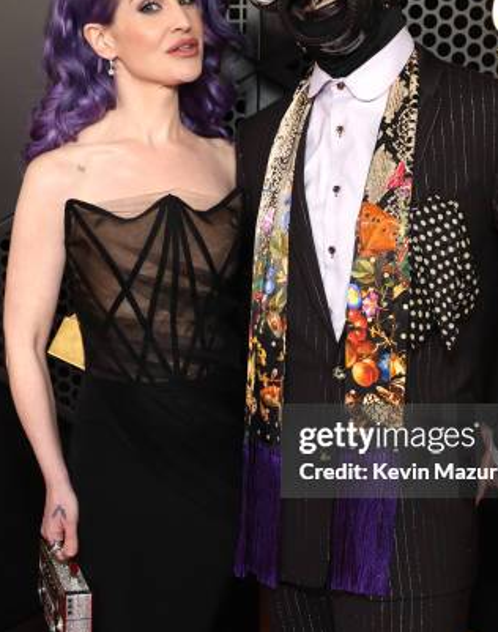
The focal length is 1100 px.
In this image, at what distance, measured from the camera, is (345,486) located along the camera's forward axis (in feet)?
5.91

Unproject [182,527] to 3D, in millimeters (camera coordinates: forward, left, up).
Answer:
(2054, 124, -391)

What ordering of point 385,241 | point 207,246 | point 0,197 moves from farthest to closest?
point 0,197
point 207,246
point 385,241

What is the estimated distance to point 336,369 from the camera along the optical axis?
5.72 ft

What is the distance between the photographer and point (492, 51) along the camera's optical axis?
235cm

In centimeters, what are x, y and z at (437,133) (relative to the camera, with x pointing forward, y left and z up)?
(169, -29, 28)

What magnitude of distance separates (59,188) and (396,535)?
85 centimetres

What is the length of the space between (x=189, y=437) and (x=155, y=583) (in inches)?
11.5

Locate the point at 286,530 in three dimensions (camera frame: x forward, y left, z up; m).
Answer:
(1.85, -0.06, -0.36)

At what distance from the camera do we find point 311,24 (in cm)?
170

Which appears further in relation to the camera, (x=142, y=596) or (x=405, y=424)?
(x=142, y=596)

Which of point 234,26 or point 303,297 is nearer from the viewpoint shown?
point 303,297

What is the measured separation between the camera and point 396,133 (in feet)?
5.61

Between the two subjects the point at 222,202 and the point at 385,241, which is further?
the point at 222,202

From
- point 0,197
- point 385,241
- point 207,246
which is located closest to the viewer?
point 385,241

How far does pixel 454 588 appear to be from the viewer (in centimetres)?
179

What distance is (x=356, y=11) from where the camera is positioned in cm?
167

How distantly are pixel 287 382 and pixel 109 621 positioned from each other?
637 millimetres

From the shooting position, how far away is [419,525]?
177 centimetres

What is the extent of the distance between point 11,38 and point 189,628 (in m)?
1.34

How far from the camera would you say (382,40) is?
5.71 ft

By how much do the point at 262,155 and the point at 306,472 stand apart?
58 cm

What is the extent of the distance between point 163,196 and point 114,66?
270mm
